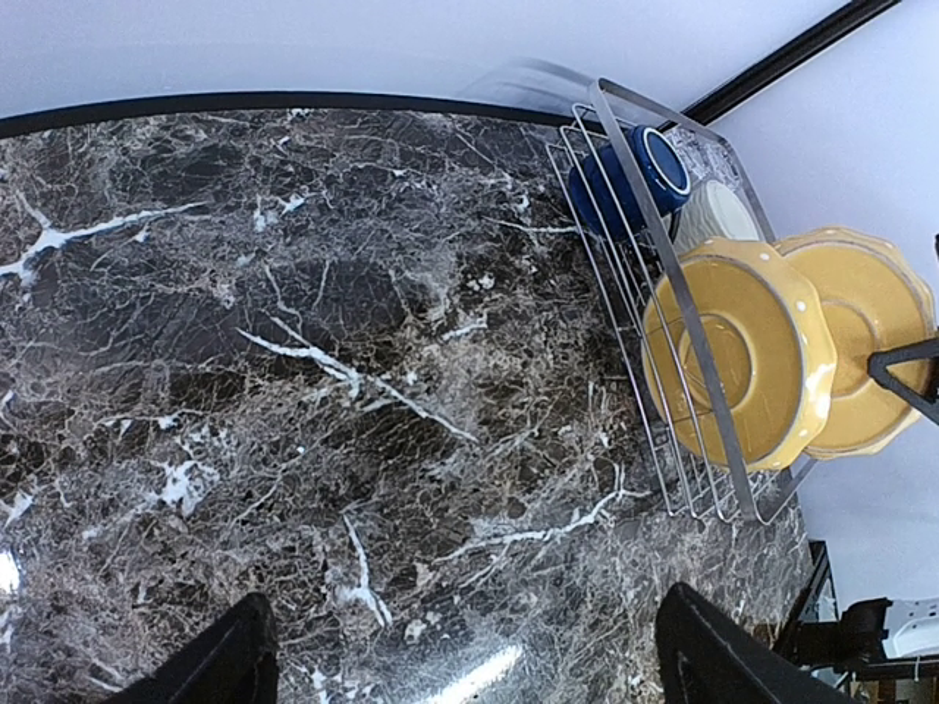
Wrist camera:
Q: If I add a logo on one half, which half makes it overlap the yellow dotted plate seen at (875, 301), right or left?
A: right
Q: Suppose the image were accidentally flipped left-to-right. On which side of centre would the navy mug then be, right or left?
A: left
